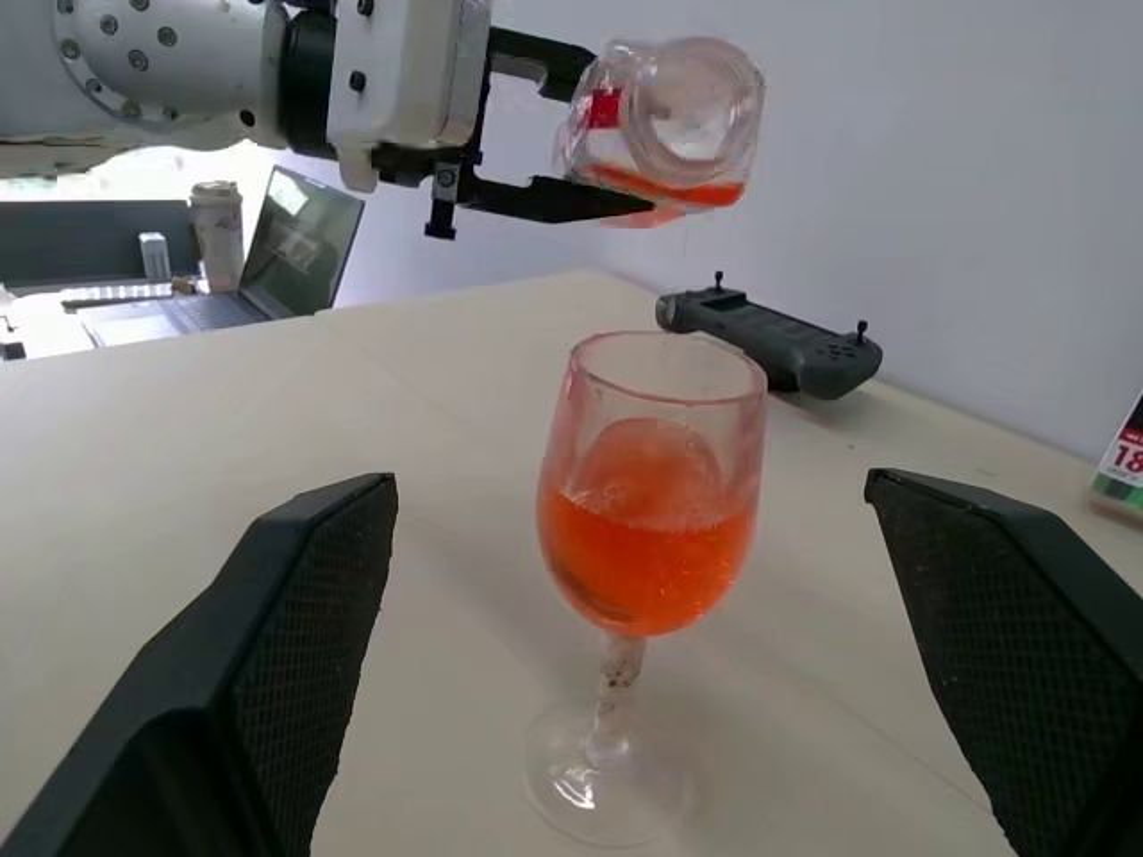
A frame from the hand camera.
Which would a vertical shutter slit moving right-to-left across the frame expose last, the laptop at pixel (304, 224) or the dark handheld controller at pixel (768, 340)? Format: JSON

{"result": "the laptop"}

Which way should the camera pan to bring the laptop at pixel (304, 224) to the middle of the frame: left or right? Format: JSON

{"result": "left"}

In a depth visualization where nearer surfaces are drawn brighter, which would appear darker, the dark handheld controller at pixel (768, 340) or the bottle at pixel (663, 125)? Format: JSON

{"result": "the dark handheld controller"}

